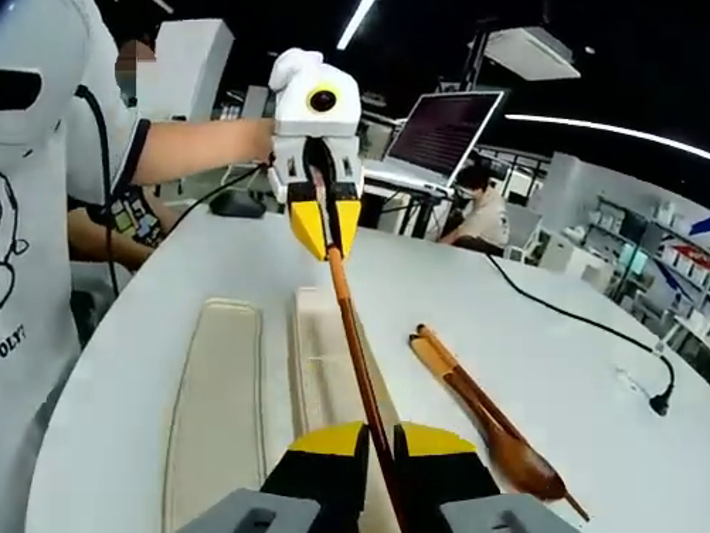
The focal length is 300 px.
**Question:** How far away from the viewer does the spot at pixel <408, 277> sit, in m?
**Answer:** around 0.406 meters

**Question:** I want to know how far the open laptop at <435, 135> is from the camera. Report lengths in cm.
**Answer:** around 62.7 centimeters

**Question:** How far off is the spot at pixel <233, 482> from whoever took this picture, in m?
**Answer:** around 0.106 meters

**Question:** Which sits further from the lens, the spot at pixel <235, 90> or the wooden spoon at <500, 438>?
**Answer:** the spot at pixel <235, 90>

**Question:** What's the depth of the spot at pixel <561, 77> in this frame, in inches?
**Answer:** around 82.6 inches

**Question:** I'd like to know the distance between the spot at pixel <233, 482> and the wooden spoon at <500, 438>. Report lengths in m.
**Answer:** around 0.163 meters

